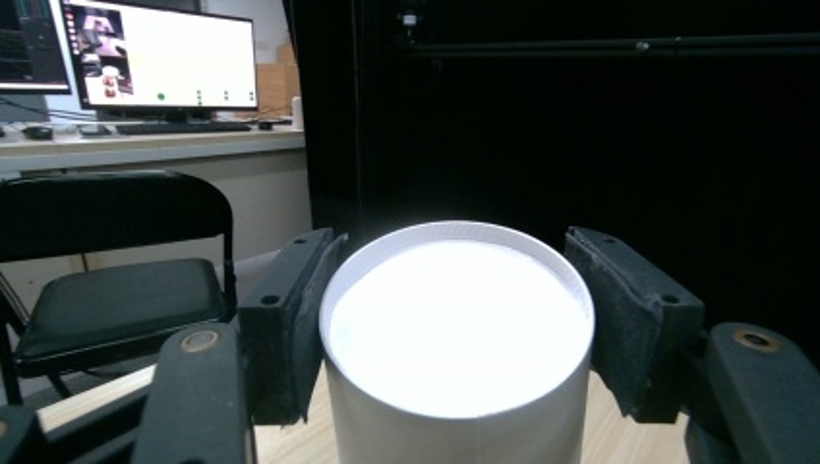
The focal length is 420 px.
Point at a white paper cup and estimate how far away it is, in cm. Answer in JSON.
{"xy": [459, 335], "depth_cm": 8.0}
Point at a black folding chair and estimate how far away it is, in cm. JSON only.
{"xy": [109, 290], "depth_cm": 103.4}
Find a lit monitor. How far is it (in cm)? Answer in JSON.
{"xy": [161, 51], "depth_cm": 151.2}
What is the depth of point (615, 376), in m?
0.082
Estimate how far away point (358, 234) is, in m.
1.608
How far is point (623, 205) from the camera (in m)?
0.988
